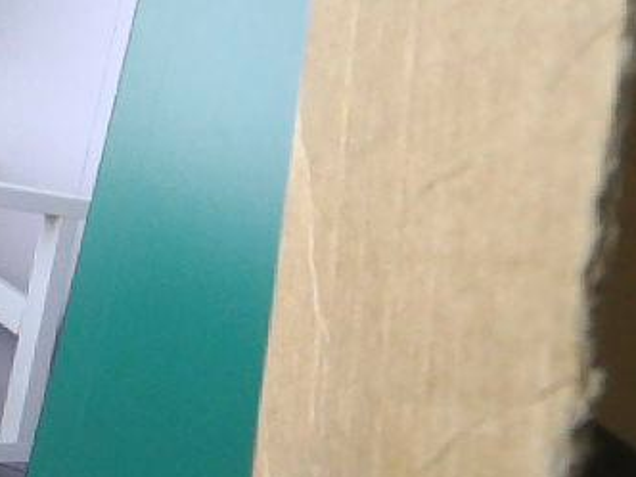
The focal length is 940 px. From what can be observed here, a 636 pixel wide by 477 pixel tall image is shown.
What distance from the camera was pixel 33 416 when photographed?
2.323 m

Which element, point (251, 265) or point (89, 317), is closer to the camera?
point (251, 265)

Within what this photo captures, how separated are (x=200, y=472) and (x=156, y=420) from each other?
5.3cm

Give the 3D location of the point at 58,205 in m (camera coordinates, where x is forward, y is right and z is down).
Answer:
(2.242, -0.626, -0.079)

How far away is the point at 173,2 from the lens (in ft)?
1.872

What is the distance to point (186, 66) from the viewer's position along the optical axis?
1.801ft

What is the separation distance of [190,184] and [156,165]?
0.140ft

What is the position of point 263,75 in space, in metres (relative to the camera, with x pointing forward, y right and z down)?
(0.488, -0.028, -0.084)

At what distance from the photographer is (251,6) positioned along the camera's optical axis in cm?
50.5

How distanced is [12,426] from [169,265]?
1959mm

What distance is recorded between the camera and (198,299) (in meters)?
0.508

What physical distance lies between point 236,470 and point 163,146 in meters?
0.201

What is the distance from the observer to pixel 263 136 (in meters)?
0.481

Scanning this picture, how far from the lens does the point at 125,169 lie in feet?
1.942

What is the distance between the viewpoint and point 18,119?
2959 millimetres

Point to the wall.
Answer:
(451,196)

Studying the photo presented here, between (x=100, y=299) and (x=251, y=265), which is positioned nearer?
(x=251, y=265)
